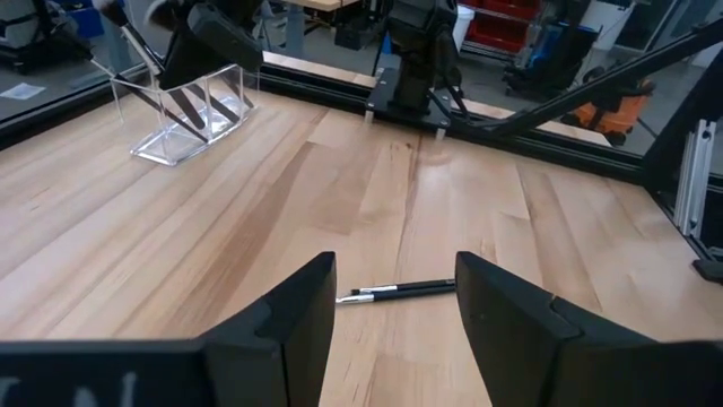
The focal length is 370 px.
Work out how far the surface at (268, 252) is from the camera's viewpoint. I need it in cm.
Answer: Estimated at 30.5 centimeters.
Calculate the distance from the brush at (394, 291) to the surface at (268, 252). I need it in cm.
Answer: Approximately 10.9 centimeters.
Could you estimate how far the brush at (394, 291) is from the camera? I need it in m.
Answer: About 0.291 meters.
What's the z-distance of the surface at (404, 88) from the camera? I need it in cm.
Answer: Roughly 52.6 centimeters.
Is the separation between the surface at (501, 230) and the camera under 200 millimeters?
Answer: No.
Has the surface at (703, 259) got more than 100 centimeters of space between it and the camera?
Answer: No.
